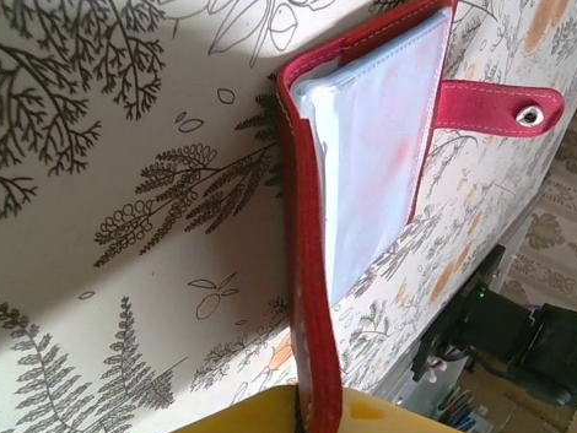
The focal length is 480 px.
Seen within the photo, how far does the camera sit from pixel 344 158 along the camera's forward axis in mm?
136

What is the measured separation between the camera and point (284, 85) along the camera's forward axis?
0.11m

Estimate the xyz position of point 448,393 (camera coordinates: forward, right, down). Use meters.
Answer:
(0.854, 0.294, 0.325)

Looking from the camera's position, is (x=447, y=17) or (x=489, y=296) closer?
(x=447, y=17)

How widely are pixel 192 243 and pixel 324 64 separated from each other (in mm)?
55

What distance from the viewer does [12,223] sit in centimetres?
7.7

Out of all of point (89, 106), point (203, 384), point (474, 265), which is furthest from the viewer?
point (474, 265)

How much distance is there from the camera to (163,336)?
121mm

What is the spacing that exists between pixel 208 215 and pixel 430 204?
17.3 centimetres

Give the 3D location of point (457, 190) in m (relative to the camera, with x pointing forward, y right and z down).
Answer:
(0.291, 0.104, -0.016)

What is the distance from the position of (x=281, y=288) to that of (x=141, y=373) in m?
0.06

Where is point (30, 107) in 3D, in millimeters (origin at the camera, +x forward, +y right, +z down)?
(71, -38, -16)

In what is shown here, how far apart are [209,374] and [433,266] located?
22.6 cm

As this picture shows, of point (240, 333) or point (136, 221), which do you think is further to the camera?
point (240, 333)

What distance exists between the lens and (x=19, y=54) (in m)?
0.07

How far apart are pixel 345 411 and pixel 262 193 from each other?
2.57 inches

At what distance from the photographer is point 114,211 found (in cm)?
9.2

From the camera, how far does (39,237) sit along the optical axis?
0.08 metres

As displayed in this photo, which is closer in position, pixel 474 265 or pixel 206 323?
pixel 206 323

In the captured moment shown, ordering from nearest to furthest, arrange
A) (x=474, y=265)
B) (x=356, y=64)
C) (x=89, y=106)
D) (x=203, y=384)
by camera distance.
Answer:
(x=89, y=106) < (x=356, y=64) < (x=203, y=384) < (x=474, y=265)

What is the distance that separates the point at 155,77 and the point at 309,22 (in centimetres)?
4.4

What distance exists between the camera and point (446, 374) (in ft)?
2.23

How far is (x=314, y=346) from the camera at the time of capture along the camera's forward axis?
68 mm
